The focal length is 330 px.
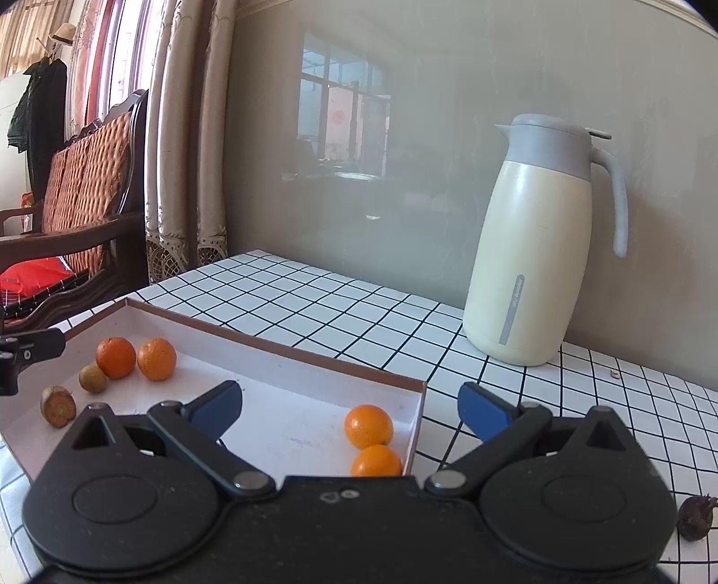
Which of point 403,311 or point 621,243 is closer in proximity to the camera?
point 621,243

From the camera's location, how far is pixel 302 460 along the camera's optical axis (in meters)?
0.218

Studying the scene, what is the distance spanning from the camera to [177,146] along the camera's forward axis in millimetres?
543

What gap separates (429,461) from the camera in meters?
0.227

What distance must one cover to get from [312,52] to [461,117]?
30.5 cm

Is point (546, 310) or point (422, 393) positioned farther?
point (546, 310)

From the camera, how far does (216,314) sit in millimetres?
402

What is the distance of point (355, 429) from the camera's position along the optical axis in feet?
0.726

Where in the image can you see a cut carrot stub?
[59, 407]

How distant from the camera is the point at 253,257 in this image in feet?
1.986

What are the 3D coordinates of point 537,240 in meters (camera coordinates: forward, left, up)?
(0.289, -0.184, 0.064)

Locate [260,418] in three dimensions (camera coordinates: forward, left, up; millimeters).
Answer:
(251, 73, -90)

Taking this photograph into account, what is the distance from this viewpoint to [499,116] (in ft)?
1.219

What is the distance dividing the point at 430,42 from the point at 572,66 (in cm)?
21.3

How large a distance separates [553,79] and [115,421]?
1.739ft

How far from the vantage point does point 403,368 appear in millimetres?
335

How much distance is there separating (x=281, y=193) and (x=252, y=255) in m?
0.131

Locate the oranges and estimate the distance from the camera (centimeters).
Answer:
(116, 357), 25.2 centimeters

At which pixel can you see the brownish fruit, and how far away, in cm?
(93,378), 23.0 cm

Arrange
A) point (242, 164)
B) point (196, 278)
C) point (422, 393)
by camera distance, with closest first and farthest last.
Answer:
1. point (422, 393)
2. point (196, 278)
3. point (242, 164)
